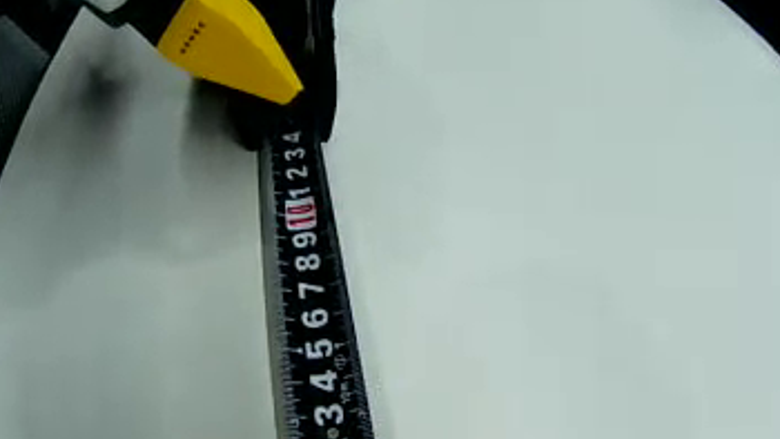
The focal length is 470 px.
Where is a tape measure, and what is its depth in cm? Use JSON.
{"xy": [322, 404], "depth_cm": 12.6}
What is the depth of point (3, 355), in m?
0.151
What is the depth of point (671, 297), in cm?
14.7
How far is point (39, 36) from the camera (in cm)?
25.7
